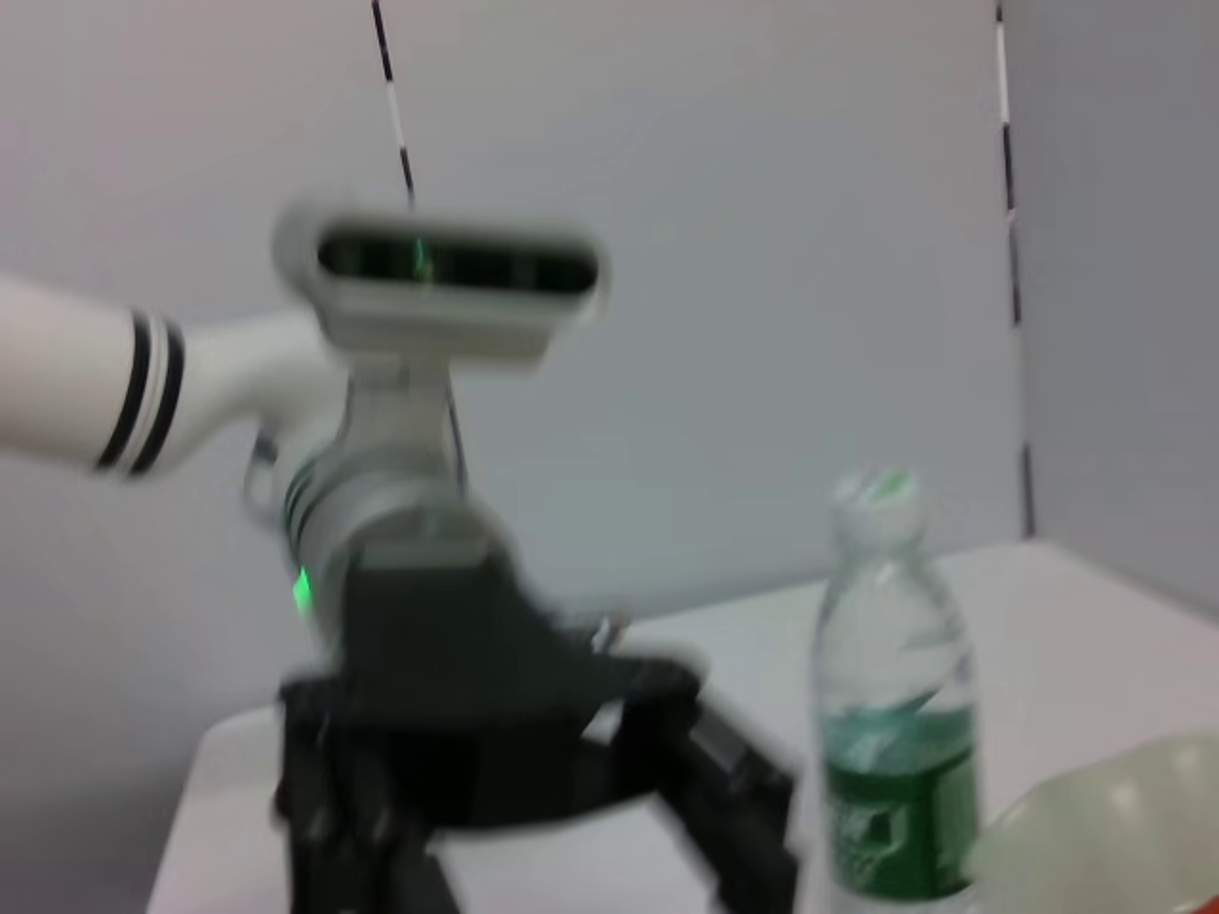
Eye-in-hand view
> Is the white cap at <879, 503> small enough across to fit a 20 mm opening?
No.
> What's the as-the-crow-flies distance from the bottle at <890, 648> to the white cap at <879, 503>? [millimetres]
Around 53 mm.
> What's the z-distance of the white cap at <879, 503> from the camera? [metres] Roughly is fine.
Around 0.41 m.
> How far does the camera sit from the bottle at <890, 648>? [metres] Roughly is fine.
Around 0.42 m.
